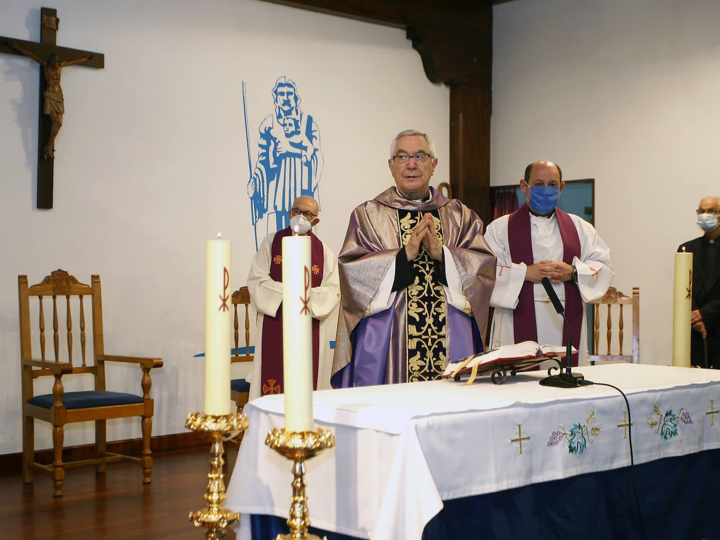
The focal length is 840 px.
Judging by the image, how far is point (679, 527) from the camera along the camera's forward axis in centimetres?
264

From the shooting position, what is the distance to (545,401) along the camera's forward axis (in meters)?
2.30

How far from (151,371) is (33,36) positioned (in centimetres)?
248

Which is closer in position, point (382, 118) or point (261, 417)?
point (261, 417)

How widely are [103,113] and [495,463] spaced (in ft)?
15.5

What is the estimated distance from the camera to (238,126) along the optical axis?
671cm

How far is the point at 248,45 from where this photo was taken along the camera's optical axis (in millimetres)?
6815

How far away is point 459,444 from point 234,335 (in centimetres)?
446

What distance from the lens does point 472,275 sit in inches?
136

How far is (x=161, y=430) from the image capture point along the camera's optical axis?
247 inches

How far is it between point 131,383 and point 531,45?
4.86 m

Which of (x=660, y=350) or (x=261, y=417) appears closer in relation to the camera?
(x=261, y=417)

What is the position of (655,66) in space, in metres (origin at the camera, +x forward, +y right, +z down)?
(7.13, 2.51, -1.72)

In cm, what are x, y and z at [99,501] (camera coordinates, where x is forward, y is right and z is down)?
(475, -146, 130)

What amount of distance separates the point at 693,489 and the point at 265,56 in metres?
5.19

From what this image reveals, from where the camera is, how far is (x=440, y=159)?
8.12m

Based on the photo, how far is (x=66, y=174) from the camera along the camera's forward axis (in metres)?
5.85

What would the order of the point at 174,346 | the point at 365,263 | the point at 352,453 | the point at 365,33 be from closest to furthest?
the point at 352,453
the point at 365,263
the point at 174,346
the point at 365,33

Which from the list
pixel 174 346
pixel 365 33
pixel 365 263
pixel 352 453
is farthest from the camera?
pixel 365 33

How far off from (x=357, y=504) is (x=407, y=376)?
140 centimetres

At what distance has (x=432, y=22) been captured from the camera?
312 inches

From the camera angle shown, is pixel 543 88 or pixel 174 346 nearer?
pixel 174 346

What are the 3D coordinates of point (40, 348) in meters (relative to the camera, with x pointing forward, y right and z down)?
(5.69, -2.15, 0.53)
